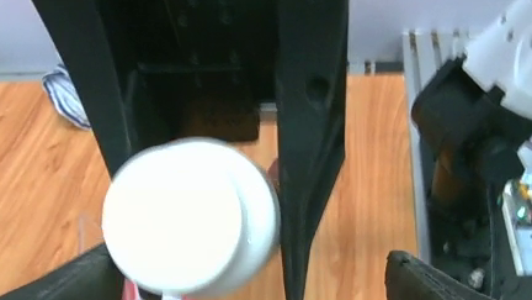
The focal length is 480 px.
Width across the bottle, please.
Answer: Looks like 5.2 cm.
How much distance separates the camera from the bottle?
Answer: I'd say 12.7 cm.
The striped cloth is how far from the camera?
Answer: It's 67.8 cm away.
